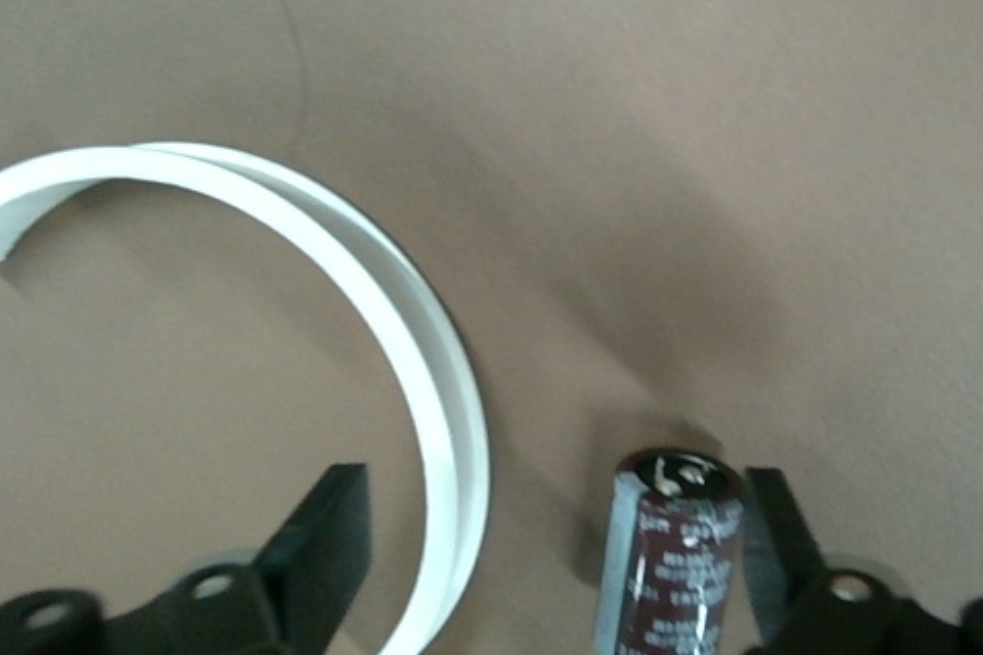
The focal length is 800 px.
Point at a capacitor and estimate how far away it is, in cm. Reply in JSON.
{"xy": [670, 568], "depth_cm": 17.2}
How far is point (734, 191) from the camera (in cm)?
18.5
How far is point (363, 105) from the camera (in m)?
0.20
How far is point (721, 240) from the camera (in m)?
0.19
